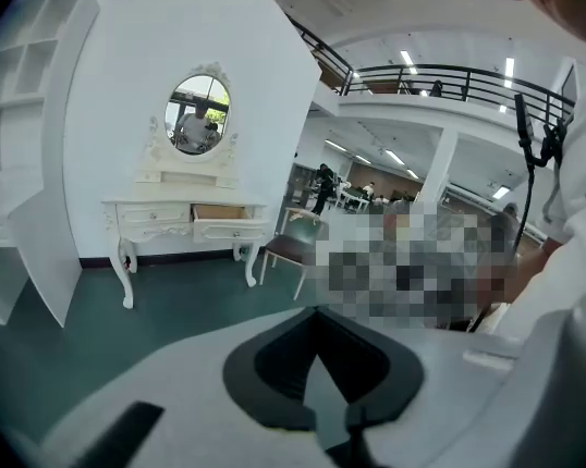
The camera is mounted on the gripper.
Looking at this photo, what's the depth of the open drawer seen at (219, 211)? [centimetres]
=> 103.2
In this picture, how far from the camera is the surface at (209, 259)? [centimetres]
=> 158.5
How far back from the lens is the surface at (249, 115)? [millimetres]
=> 1143
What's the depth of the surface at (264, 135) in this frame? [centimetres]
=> 130.0
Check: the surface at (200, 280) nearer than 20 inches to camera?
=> No.
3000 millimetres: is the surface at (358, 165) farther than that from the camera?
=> Yes.
